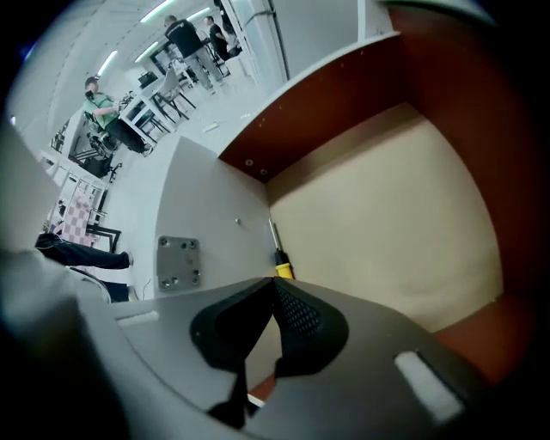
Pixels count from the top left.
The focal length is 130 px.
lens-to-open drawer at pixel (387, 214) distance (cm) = 11.3
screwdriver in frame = yes
